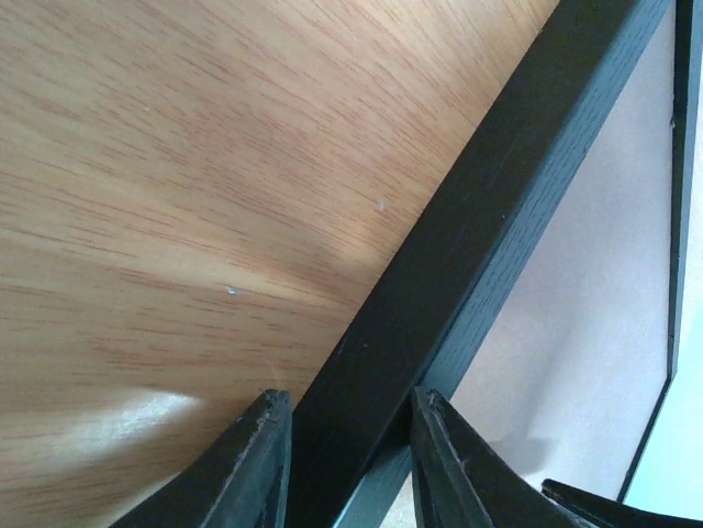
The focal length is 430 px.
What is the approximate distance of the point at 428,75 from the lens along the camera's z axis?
10.6cm

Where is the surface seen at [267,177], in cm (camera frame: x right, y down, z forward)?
(-1.6, -1.6, 8.3)

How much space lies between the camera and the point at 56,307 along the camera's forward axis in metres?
0.064

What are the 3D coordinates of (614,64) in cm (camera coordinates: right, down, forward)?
(7.1, -5.2, 11.4)

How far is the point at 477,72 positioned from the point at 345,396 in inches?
3.68

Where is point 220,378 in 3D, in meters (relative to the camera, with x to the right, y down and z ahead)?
(-0.026, 0.024, 0.088)

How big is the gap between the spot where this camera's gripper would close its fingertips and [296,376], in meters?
0.016

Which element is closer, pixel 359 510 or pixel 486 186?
pixel 359 510

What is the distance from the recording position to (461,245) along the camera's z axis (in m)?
0.102

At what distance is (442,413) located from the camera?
79 mm

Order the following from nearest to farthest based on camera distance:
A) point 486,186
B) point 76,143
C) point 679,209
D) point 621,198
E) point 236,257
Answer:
point 76,143, point 236,257, point 486,186, point 621,198, point 679,209

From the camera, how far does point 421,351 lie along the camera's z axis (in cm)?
9.2

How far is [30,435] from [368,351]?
64 mm

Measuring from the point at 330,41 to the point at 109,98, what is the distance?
43 millimetres

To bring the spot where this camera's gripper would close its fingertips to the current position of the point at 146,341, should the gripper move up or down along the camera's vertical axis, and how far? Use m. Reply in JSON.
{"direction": "up", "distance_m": 0.020}

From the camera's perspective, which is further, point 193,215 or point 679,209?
point 679,209

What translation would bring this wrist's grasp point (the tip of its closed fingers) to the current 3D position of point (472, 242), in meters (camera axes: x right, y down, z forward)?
(0.029, -0.038, 0.006)

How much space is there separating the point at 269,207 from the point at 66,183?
3.5 centimetres

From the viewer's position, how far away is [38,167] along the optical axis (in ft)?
0.192

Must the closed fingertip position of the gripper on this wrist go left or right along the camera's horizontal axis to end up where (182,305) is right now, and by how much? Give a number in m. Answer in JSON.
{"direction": "left", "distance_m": 0.031}

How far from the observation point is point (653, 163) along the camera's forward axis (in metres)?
0.196

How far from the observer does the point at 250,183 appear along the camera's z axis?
81mm

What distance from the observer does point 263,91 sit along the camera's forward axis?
3.07 inches

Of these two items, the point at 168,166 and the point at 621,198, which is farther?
the point at 621,198

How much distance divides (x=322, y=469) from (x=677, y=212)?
248 mm

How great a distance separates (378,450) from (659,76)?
0.178 m

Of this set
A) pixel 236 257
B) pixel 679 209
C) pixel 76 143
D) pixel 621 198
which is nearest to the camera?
pixel 76 143
